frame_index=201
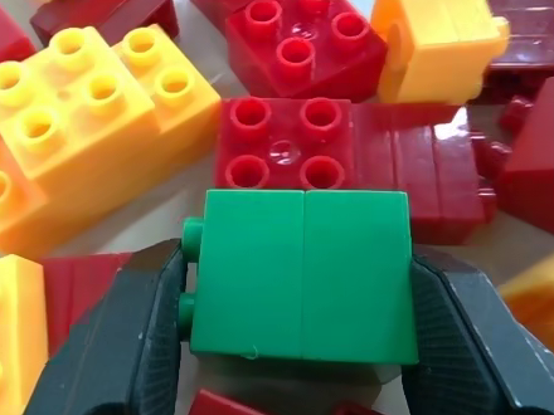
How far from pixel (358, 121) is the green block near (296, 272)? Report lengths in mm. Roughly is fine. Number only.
47

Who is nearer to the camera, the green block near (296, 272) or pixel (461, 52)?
green block near (296, 272)

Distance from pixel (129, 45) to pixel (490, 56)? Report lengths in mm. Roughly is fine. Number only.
86

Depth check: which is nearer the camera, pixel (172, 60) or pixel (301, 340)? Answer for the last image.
pixel (301, 340)

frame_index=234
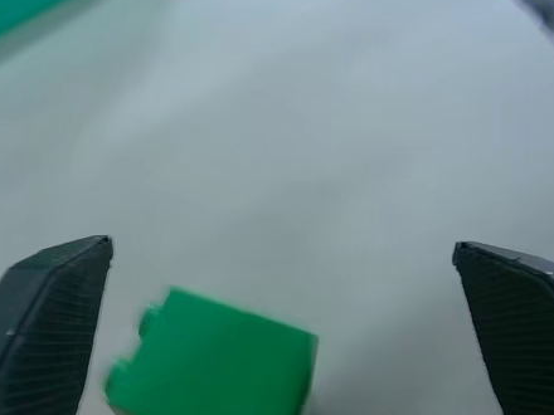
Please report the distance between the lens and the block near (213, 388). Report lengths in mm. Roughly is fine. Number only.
105

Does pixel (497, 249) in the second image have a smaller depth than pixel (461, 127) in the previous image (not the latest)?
Yes

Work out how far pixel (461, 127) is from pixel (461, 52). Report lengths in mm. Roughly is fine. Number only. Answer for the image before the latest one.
17

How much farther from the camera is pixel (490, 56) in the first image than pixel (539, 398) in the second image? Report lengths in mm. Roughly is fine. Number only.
41

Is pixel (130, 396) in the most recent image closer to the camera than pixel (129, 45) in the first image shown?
Yes

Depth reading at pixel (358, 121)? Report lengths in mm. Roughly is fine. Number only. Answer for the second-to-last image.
121

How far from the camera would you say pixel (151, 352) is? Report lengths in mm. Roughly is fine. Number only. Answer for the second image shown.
110

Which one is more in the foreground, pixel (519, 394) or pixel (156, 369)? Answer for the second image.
pixel (519, 394)

